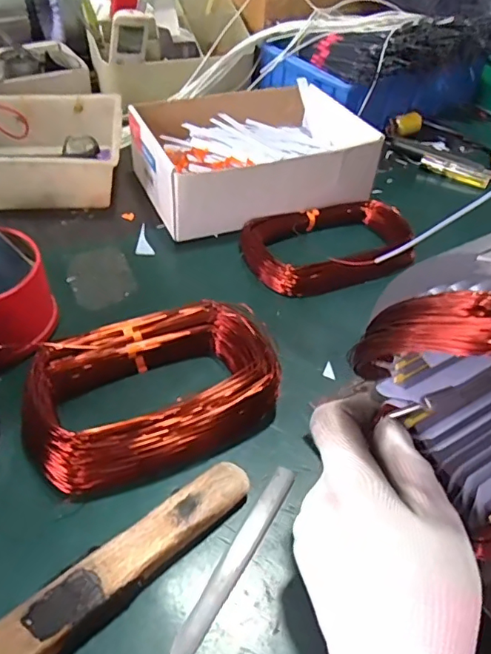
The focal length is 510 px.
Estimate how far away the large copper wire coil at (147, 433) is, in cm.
37.2
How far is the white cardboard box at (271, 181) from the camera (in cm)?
59.0
